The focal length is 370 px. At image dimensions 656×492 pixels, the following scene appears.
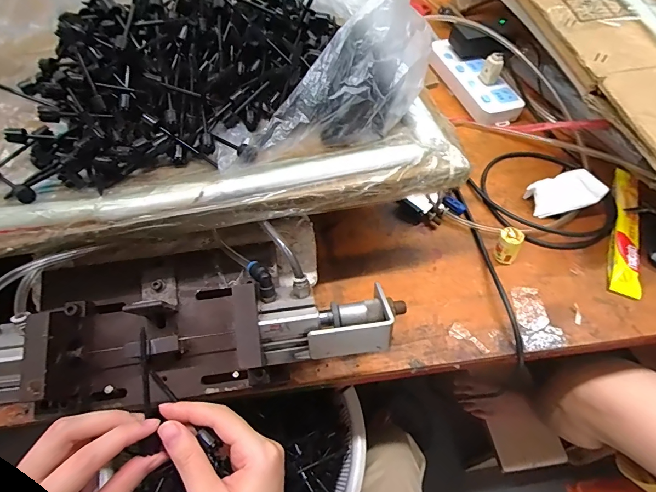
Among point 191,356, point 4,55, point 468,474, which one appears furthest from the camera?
point 468,474

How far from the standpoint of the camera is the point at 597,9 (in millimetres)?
521

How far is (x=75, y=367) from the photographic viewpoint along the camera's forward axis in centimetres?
33.5

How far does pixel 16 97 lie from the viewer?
387mm

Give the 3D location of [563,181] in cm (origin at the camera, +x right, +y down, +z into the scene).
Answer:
(30.4, -8.3, 50.1)

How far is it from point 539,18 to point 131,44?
20.91 inches

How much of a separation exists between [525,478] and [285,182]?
1.04 meters

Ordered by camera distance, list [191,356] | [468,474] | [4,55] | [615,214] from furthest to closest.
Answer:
1. [468,474]
2. [615,214]
3. [4,55]
4. [191,356]

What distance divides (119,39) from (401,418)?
1007mm

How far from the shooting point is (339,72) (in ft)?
1.03

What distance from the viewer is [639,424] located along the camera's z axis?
1.517 feet

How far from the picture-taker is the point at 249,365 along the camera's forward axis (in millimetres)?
304

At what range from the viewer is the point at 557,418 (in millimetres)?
582

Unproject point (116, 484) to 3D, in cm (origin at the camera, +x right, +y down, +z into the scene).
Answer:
(-13.9, 15.6, 23.7)

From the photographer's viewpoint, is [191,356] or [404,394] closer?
[191,356]

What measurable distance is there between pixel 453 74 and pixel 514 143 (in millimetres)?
157

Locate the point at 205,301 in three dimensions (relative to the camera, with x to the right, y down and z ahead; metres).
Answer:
(-0.129, 0.058, 0.385)

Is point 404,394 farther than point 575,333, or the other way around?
point 404,394

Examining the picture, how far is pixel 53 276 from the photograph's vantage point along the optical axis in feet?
1.27

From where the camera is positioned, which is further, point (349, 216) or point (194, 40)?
point (349, 216)

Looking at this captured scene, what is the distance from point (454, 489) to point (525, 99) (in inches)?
35.74

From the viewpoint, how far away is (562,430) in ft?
1.92

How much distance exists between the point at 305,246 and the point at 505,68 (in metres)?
0.47
